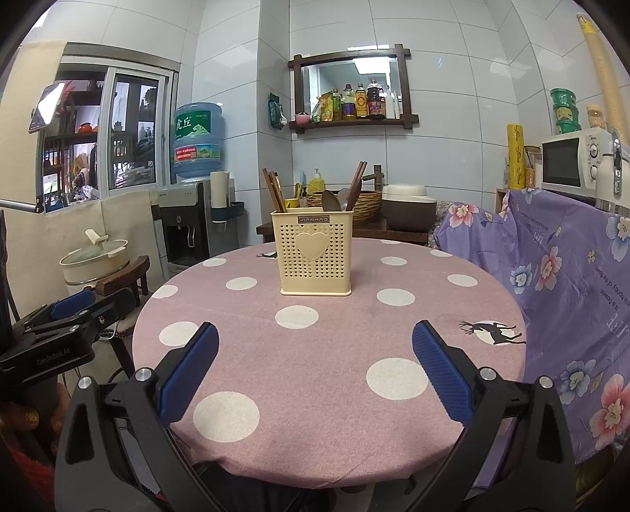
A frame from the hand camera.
1. From where this photo was taken, how far away is point 115,336? No need to be exact. Write numbers in words.
nineteen inches
2. Where along the depth axis is point 346,161, counting from the camera? No need to be exact. Write numbers in words.
fifty-four inches
3. Find the depth of point 351,100. No need to be exact. Write numbers in words.
forty-six inches
4. Could you estimate how far point 445,211 is from the camera? No need to be exact. Write numbers in words.
thirty-eight inches
